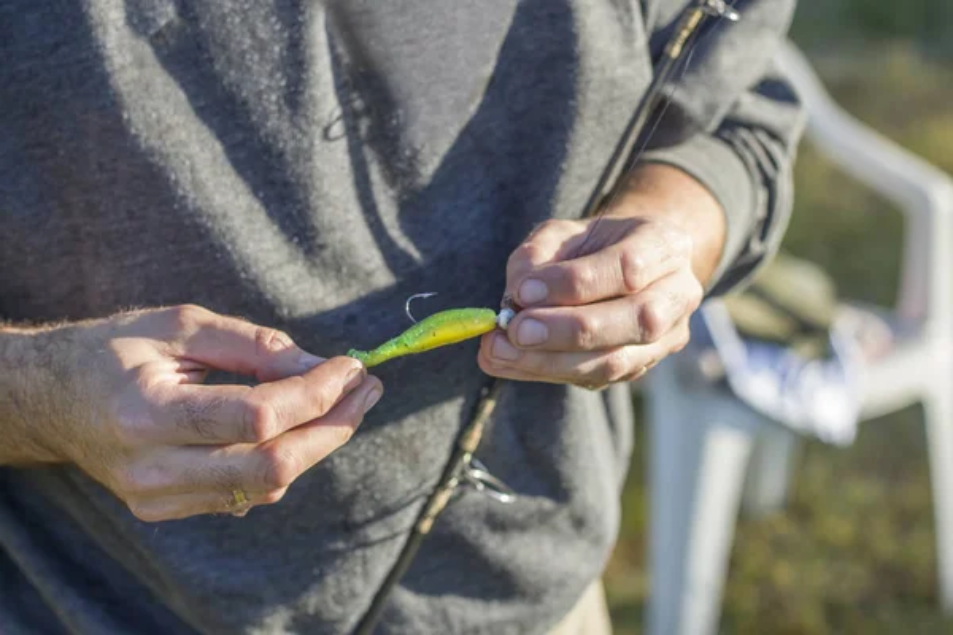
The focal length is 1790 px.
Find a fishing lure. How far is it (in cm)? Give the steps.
Pixel: (435, 332)
Edges: (348, 356), (512, 310)
Size in the image = √((512 - 348)² + (356 - 310)²) = 170 px
Physical size ≈ 9.3 cm
Distance from the camera = focal length × physical size / size in the image = 1790 × 9.3 / 170 = 97.9 cm
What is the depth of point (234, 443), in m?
0.909
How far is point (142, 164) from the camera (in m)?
0.959
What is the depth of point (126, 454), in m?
0.925
